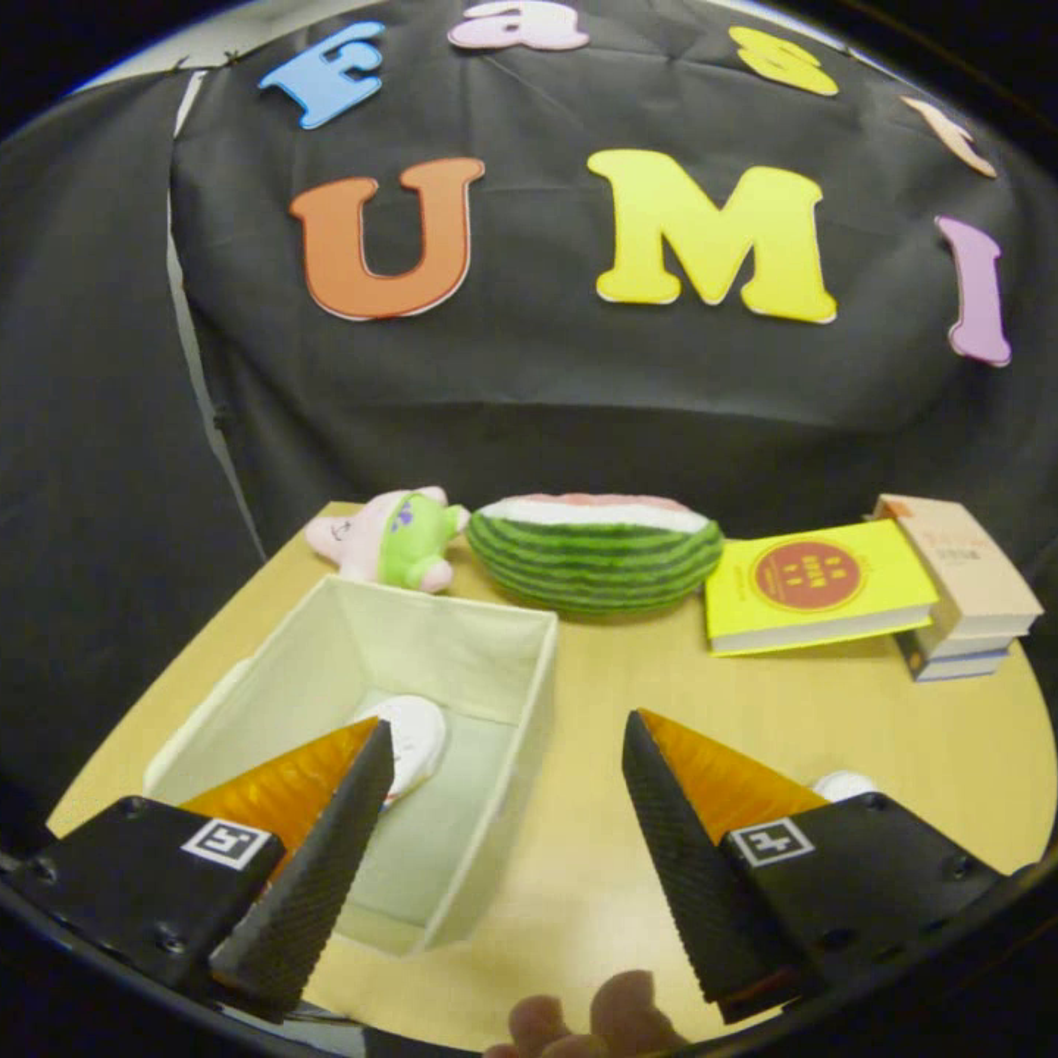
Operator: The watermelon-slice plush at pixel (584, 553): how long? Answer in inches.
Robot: It comes to about 10.6 in.
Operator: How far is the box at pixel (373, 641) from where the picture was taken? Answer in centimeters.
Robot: 36.3 cm, roughly.
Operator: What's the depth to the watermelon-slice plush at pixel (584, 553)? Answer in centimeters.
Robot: That's 46.3 cm.
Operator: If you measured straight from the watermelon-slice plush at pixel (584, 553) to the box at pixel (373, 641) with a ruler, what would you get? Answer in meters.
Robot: Looks like 0.223 m.
